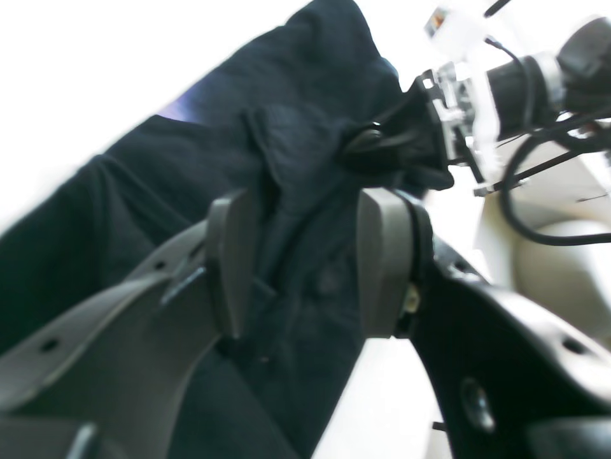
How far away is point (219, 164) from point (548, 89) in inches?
9.34

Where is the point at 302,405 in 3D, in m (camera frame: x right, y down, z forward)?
(-0.002, 0.113, 0.222)

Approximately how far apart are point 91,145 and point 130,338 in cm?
17.9

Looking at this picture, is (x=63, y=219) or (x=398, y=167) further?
(x=398, y=167)

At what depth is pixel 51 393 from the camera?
50mm

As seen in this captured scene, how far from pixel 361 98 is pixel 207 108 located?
0.465 ft

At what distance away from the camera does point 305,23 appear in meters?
0.301

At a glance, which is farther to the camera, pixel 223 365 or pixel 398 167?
pixel 398 167

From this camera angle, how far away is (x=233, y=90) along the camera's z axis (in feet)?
0.852

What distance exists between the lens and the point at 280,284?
23.7 cm

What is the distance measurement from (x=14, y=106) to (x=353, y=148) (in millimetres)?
216

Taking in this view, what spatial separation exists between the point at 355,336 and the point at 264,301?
0.253ft

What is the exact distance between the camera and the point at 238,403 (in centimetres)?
20.0

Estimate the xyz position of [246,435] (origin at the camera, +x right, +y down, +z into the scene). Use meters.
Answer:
(-0.034, 0.118, 0.198)

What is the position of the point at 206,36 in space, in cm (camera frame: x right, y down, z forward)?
(-7.4, -14.6, 26.4)

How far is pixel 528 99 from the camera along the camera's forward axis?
0.784 feet

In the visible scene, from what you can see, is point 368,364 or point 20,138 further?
point 368,364

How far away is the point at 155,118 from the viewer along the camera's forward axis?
0.730ft

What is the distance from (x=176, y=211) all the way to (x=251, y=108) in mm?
101

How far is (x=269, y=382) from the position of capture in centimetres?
21.4

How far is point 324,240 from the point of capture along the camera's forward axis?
263mm
